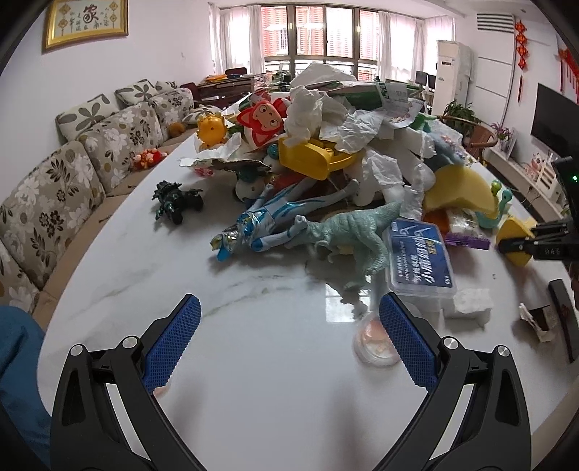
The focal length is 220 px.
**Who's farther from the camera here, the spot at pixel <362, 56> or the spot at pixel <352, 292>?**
the spot at pixel <362, 56>

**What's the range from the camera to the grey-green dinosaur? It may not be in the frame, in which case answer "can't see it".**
17.2 cm

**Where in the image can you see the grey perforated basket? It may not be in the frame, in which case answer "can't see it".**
can't see it

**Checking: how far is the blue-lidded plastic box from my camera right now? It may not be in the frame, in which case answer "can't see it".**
16.5 cm

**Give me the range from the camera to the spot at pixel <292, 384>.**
12.7 cm

